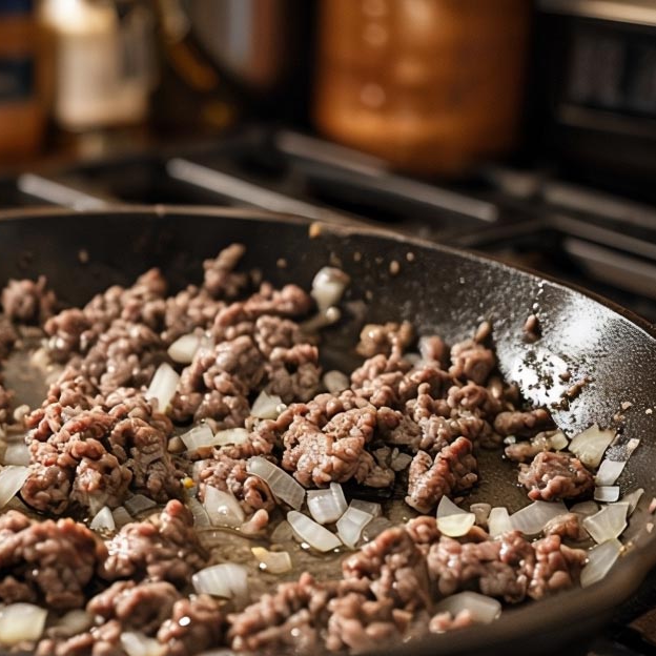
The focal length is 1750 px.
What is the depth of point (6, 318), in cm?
63.1
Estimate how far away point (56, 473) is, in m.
0.520
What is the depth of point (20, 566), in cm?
47.3
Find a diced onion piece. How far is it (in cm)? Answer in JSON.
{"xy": [472, 607], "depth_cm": 47.6}
